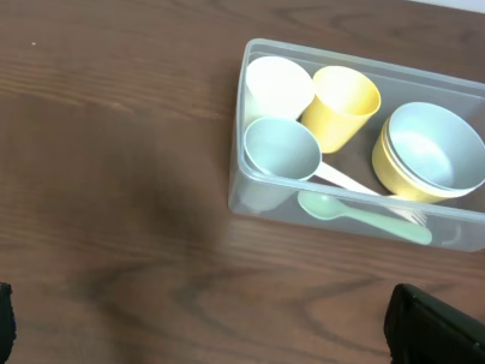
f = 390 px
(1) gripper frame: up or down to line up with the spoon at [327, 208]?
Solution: Down
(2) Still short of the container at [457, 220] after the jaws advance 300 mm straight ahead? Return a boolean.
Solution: False
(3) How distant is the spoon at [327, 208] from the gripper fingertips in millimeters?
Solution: 316 mm
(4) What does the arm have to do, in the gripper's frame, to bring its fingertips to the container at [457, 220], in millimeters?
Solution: 250 mm to the right; 135 mm down; 237 mm forward
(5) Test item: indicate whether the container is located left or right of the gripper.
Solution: Right
